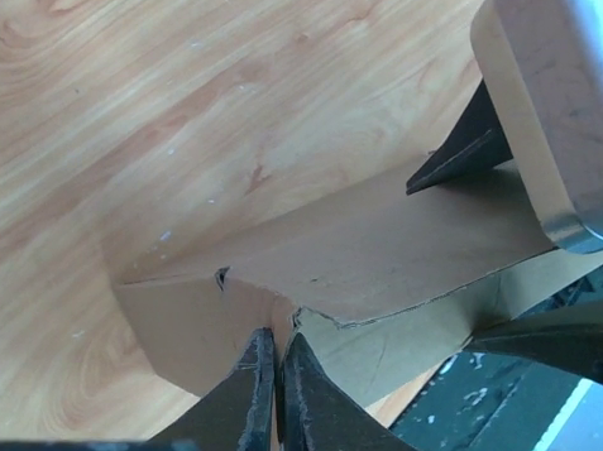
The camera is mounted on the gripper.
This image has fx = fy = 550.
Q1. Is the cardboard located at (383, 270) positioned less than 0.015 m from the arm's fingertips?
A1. No.

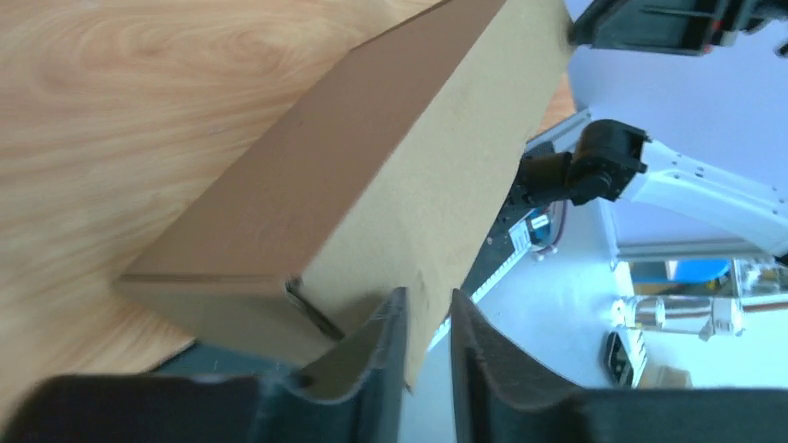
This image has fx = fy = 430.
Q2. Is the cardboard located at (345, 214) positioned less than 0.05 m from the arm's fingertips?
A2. Yes.

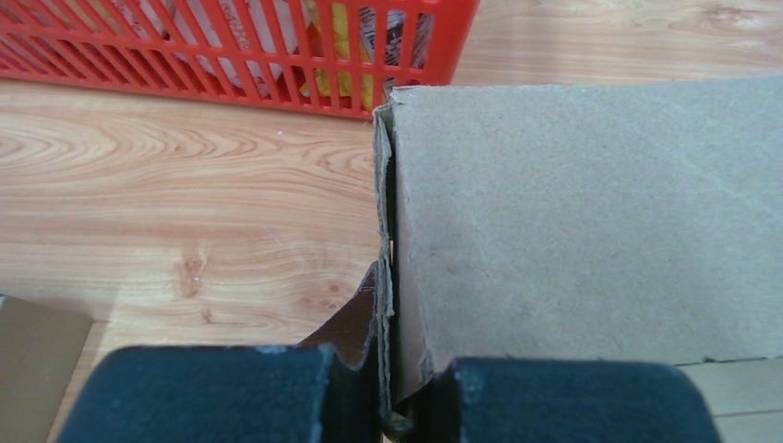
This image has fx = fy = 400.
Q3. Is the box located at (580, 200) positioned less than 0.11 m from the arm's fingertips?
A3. Yes.

